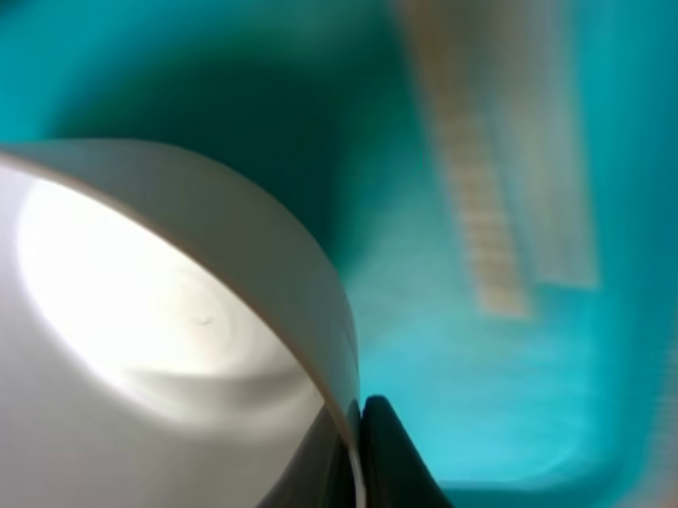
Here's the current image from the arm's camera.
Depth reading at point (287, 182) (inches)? 5.4
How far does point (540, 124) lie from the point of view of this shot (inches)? 4.5
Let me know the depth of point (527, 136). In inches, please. 4.6
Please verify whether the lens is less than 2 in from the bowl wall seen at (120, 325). no
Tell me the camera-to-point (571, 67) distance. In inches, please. 4.2
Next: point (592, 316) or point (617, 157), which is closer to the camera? point (617, 157)
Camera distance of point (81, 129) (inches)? 5.5
